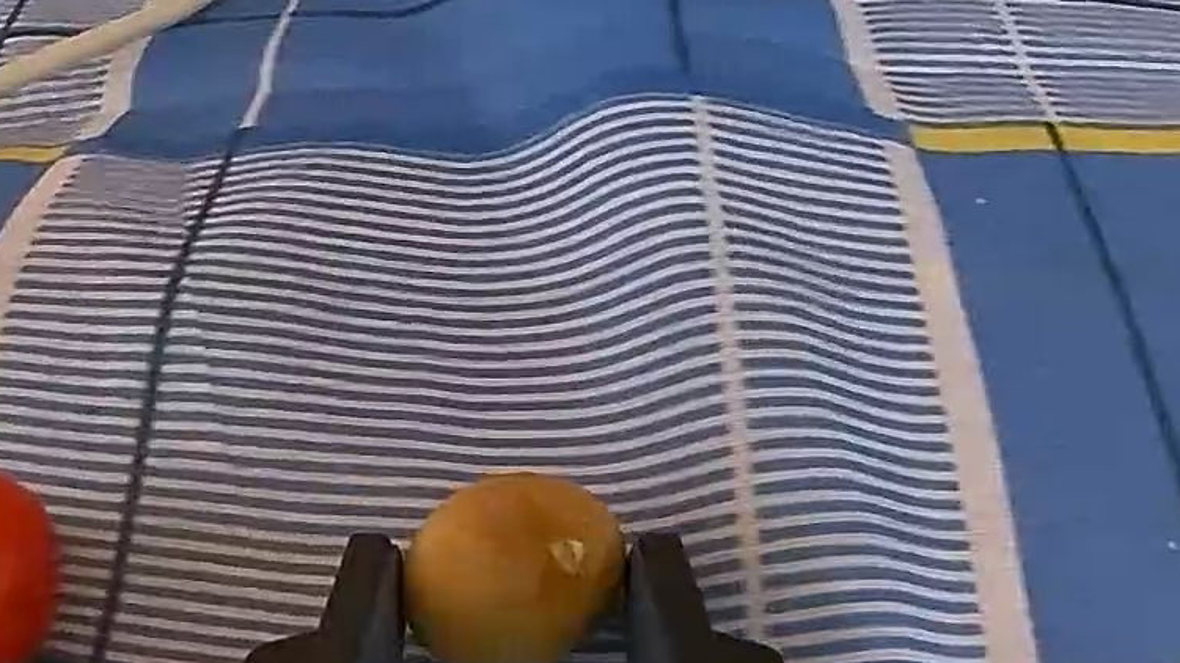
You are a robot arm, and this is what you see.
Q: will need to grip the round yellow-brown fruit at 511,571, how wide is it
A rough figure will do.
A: Width-wise, the round yellow-brown fruit at 511,571 comes in at 3 centimeters.
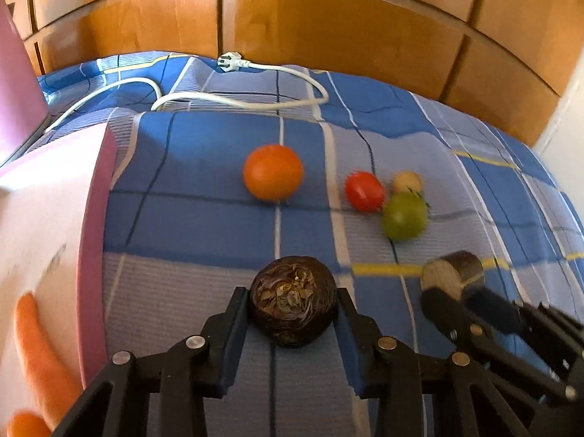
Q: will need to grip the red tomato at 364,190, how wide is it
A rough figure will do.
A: Width-wise, the red tomato at 364,190 comes in at 3 centimeters.
